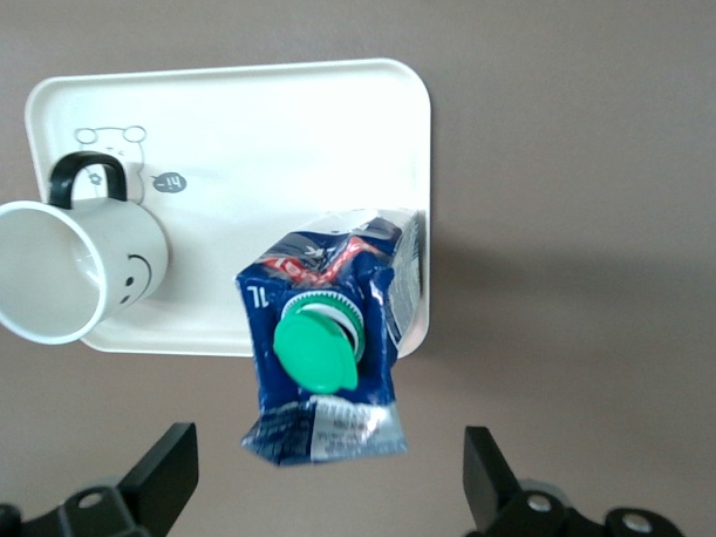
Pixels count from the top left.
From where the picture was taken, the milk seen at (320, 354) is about 14.9 cm away.
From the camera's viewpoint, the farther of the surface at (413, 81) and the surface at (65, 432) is the surface at (65, 432).
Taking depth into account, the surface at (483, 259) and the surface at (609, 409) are 16.1 cm apart.
